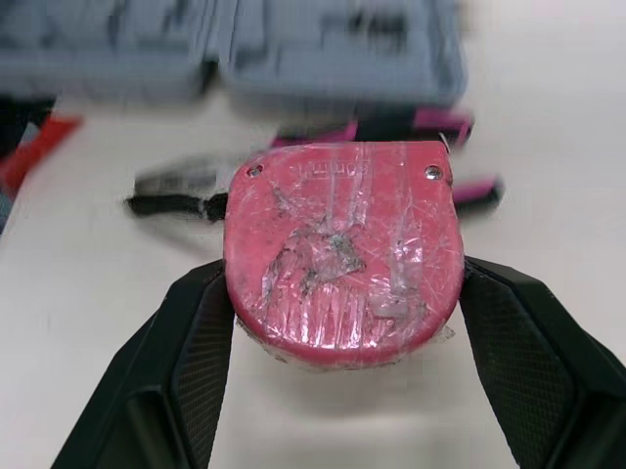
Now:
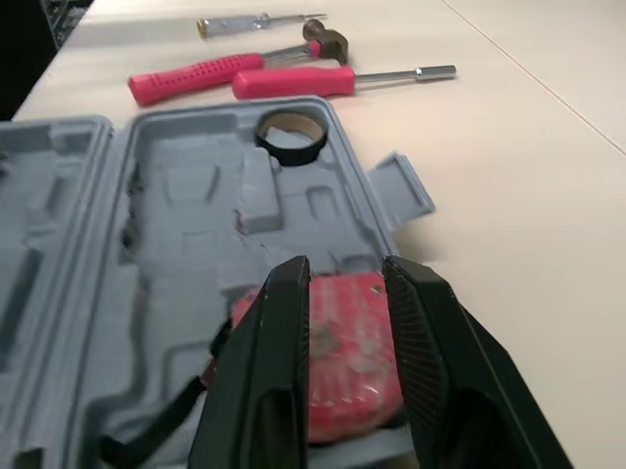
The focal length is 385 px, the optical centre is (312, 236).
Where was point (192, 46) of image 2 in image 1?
out of view
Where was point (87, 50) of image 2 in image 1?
out of view
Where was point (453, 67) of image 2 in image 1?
out of view
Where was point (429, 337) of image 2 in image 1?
on the gripper
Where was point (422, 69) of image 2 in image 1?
out of view
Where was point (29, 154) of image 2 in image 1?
out of view
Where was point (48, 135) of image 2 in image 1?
out of view
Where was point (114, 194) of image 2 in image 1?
out of view
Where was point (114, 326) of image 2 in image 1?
[254, 21]
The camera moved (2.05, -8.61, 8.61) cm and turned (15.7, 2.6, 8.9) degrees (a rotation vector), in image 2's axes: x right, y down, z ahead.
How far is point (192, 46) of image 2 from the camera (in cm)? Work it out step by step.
In image 1: out of view, so can't triangulate
Estimated depth ~ 35.5 cm
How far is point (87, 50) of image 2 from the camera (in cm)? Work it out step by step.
In image 1: out of view, so can't triangulate
Estimated depth ~ 34.7 cm
